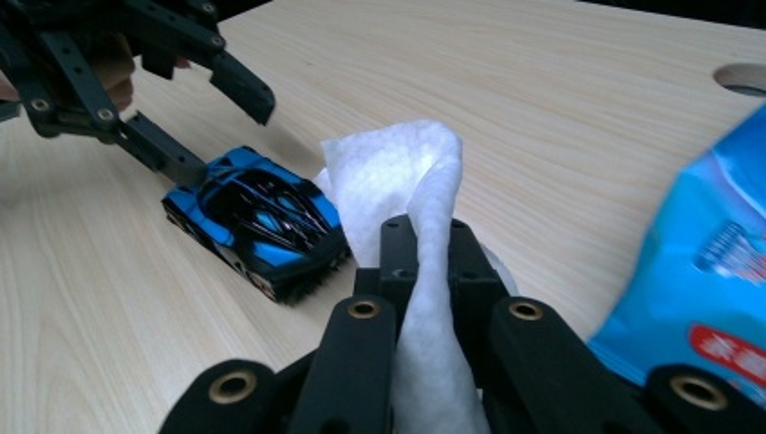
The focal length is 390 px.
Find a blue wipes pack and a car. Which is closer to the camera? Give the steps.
Blue wipes pack: at (687, 317), depth ~ 11.9 cm
Car: at (259, 216), depth ~ 20.7 cm
Depths: 11.9 < 20.7
Answer: blue wipes pack
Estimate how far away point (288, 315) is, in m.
0.198
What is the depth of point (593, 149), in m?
0.250
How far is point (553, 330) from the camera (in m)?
0.064
